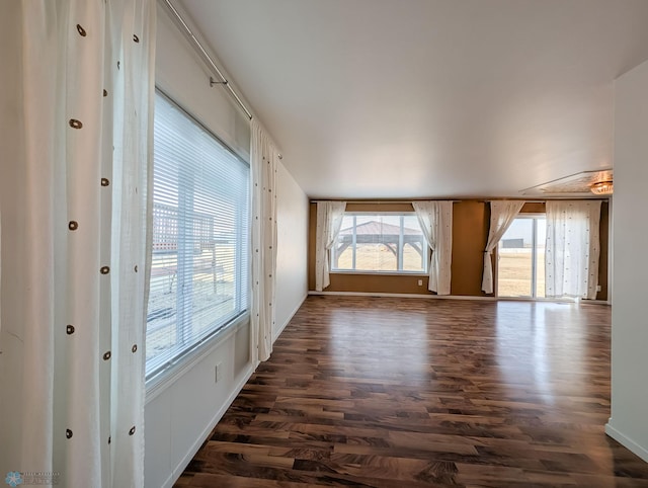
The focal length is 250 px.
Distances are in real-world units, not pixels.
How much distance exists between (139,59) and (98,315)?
2.86 ft

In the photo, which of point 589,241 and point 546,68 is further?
point 589,241

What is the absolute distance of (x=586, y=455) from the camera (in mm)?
1515

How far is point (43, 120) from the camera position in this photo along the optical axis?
1.98 feet

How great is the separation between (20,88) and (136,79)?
0.34 meters

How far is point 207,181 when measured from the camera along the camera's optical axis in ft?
5.34

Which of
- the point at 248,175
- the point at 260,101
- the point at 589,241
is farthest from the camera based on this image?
the point at 589,241

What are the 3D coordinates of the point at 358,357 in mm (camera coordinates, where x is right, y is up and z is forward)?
(378, -1233, 2760)

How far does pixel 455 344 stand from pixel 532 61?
2890 millimetres

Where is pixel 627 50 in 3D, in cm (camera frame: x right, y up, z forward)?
(162, 104, 136)

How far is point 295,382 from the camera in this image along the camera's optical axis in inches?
88.0

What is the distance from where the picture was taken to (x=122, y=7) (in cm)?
84

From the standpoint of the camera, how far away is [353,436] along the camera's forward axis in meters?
1.63

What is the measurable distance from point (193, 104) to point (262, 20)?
555 millimetres

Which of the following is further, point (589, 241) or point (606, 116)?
point (589, 241)

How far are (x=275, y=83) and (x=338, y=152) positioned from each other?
1316 mm

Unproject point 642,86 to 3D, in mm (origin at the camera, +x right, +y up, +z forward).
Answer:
(1852, 915, 1482)

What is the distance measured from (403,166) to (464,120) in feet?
4.23

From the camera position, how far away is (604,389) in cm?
217

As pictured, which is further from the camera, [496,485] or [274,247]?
[274,247]

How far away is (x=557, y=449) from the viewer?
5.11ft

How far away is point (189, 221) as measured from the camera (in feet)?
4.75

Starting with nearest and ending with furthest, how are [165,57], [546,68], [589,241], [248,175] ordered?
1. [165,57]
2. [546,68]
3. [248,175]
4. [589,241]
